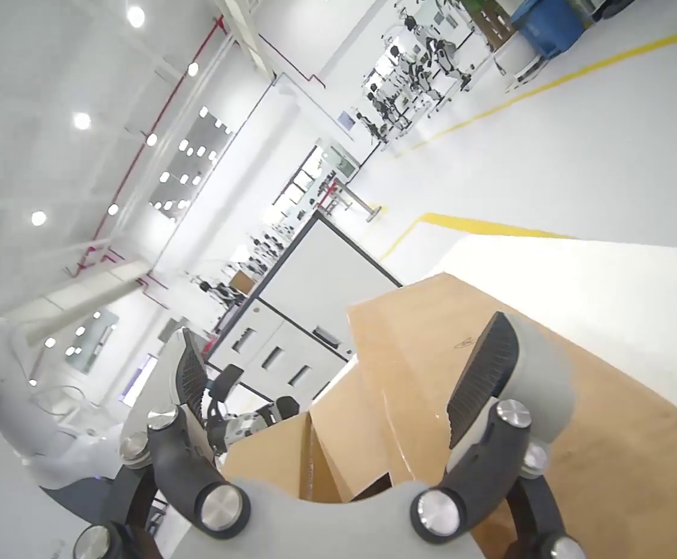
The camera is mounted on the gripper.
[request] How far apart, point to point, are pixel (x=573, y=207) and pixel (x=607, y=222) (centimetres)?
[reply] Approximately 23.2 cm.
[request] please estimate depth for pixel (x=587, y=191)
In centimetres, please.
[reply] Approximately 134.5 cm.
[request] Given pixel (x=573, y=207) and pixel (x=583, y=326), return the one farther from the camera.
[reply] Pixel (x=573, y=207).
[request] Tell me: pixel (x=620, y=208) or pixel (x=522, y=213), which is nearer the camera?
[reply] Pixel (x=620, y=208).
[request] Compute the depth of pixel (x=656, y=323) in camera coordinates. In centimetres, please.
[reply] Approximately 27.0 cm.
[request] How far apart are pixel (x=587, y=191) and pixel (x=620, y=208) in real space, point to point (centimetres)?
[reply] Approximately 23.4 cm.
